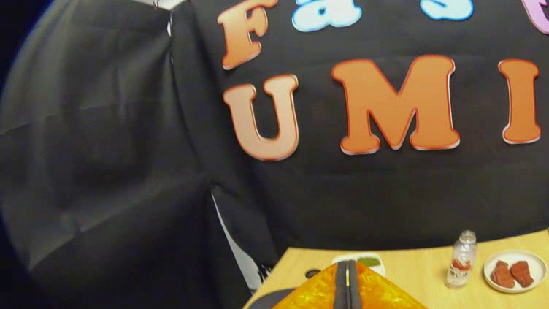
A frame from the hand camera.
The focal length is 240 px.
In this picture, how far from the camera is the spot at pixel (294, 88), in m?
0.752 metres
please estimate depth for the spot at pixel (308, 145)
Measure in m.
0.789 metres
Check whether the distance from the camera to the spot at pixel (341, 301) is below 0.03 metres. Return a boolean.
False
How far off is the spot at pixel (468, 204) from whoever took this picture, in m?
0.529 metres
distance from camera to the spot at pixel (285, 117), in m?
0.803 metres
